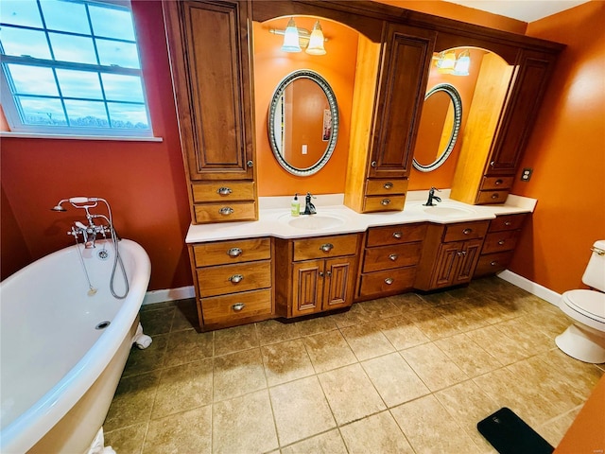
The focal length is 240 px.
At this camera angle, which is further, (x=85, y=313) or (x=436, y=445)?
(x=85, y=313)

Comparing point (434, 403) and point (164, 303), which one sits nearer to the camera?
point (434, 403)

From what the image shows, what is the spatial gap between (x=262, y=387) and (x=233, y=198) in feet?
3.97

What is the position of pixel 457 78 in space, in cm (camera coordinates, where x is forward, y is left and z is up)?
(223, -146, 141)

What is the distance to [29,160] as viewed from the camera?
1501 millimetres

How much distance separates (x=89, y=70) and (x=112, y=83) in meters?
0.13

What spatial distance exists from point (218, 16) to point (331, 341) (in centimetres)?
217

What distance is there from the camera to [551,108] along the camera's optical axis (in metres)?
2.13

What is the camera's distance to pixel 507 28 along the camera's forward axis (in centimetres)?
217

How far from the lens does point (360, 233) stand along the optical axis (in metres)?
1.77

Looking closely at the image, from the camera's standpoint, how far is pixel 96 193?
66.1 inches

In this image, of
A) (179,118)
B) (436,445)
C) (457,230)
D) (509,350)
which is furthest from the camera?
(457,230)

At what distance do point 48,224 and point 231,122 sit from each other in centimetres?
149

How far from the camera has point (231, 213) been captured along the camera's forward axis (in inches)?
66.5

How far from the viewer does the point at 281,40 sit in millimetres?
1707

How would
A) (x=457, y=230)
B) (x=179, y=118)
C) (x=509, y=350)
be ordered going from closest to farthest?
(x=179, y=118) < (x=509, y=350) < (x=457, y=230)

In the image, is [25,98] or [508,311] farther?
[508,311]

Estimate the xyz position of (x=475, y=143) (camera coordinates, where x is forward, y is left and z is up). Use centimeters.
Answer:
(234, -172, 83)

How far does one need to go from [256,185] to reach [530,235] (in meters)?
2.73

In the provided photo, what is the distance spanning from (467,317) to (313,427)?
5.21ft

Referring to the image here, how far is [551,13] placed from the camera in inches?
80.7

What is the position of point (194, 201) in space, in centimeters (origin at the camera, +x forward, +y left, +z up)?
(159, 73, 17)

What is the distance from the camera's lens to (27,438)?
0.66 meters
